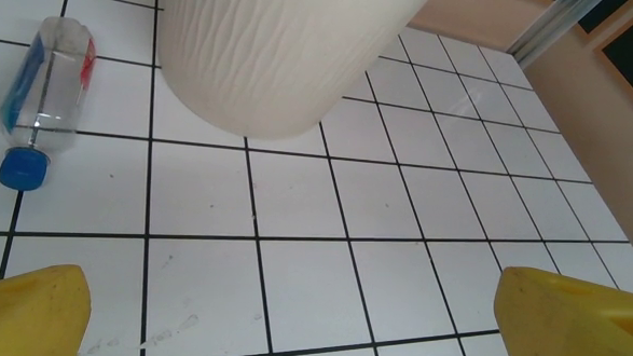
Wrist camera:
How far vertically does the bin at [281, 11] sit from the gripper's forward line, in the gripper's own frame (meters)? A rough figure will do. Tell me briefly.
Looks like 0.01 m up.

Find the left/right offset of the blue cap at [25, 164] relative to the tips of the gripper. Answer in meters. A rough figure will do. Tell me briefly.
For the blue cap at [25, 164]: 0.20 m left.

Can you tell how far the bin at [281, 11] is from the camera (meters)? A rough figure will do. Tell me briefly.
Depth: 0.33 m.

